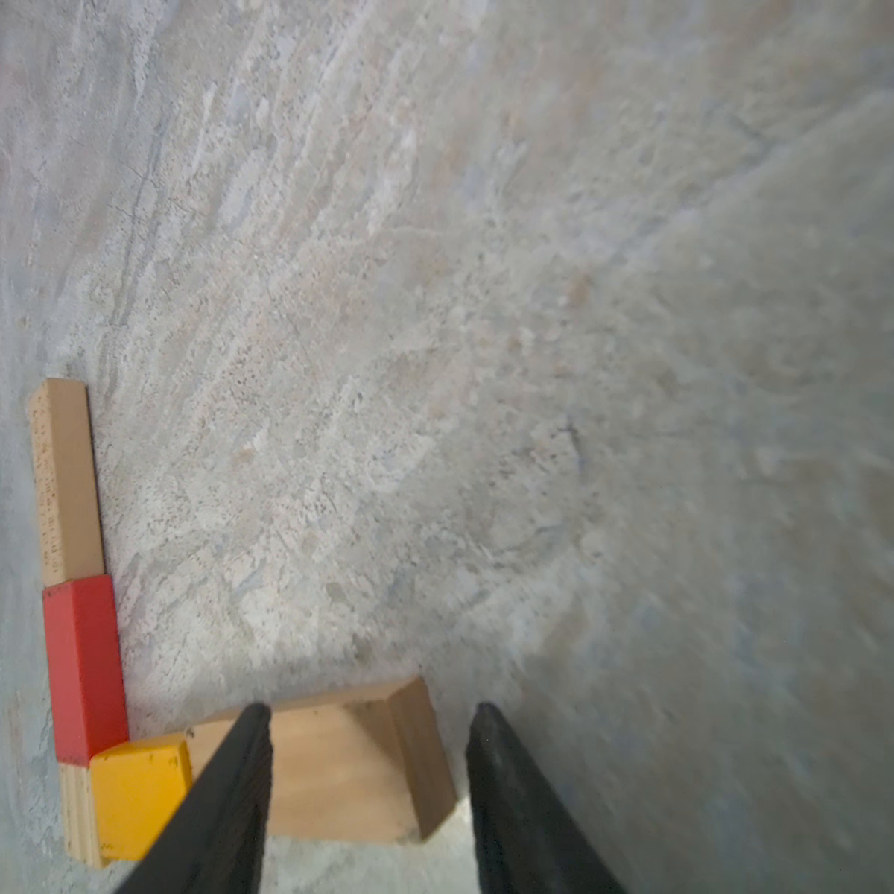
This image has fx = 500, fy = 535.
the red block at (81, 622) fingertip range: 13.6 centimetres
L/R offset from the gripper to the plain wooden block at (71, 541): 11.5 centimetres left
finger alignment to the yellow block at (141, 774): 7.0 centimetres left / 6.0 centimetres down
